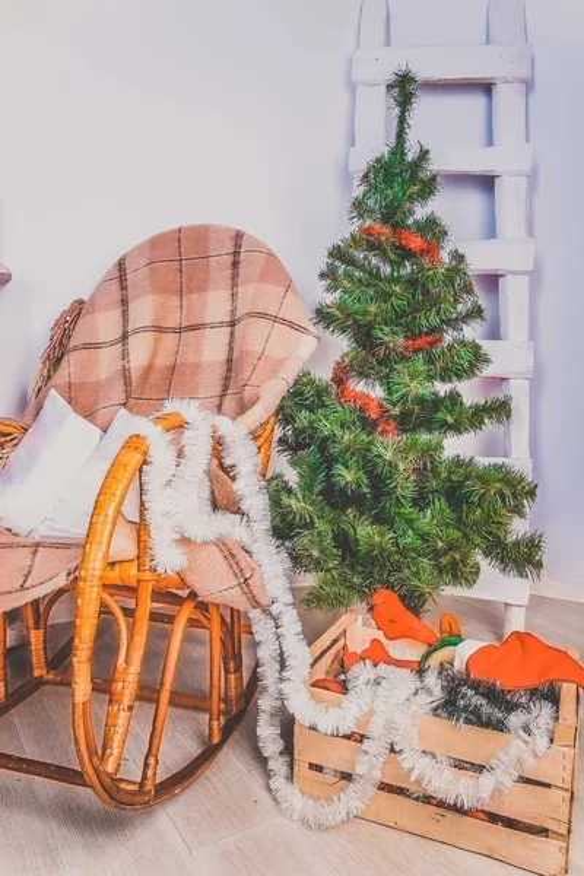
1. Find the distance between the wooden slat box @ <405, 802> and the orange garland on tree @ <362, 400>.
0.84 m
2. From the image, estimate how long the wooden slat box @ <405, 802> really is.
0.53 m
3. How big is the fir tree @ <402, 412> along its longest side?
1.16 m
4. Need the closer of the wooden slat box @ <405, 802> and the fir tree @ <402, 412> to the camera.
The wooden slat box
